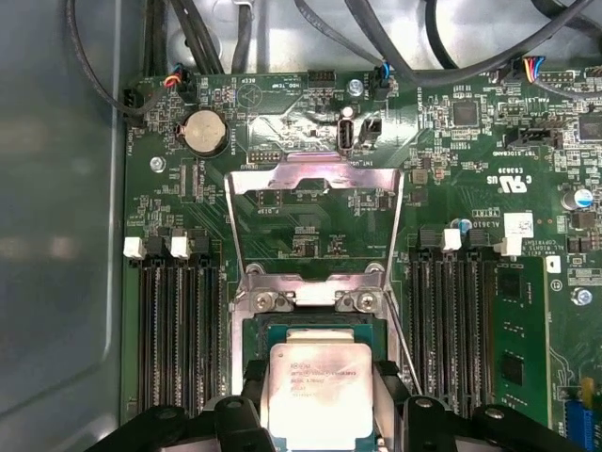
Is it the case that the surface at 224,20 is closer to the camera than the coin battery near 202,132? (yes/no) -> No.
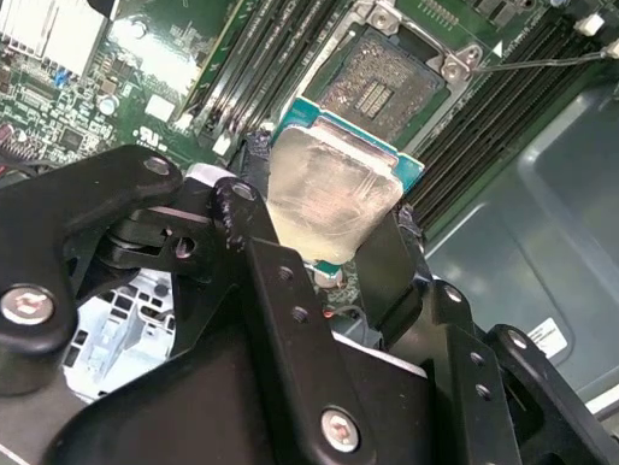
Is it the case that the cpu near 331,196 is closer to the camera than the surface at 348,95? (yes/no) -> Yes.
